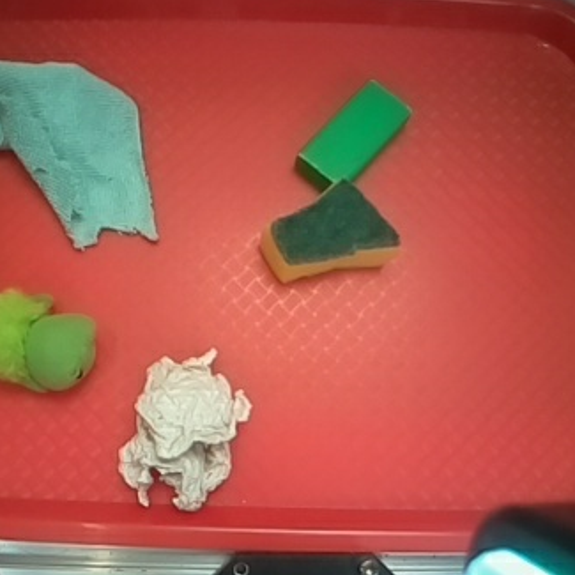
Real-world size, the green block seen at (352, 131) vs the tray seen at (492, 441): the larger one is the tray.
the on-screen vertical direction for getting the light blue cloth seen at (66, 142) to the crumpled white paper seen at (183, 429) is down
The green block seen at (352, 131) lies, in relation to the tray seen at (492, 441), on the left side of it in the image.
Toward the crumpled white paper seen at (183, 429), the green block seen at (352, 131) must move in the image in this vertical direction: down.
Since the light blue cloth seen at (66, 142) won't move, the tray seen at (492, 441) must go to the left in the image to meet it.
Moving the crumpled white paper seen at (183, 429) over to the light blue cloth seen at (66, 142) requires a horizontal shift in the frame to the left.
